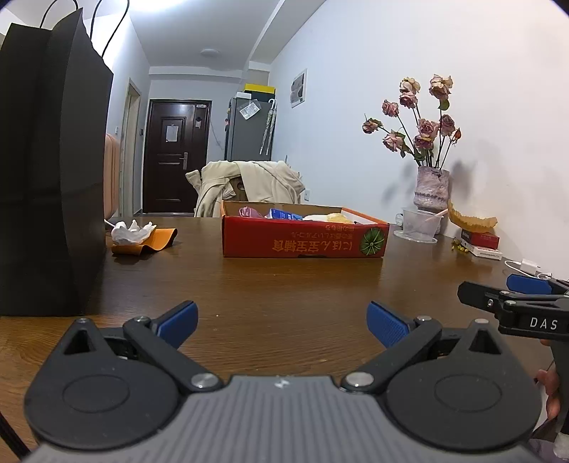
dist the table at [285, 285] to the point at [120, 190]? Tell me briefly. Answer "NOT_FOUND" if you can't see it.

Around 3.78 meters, point to point.

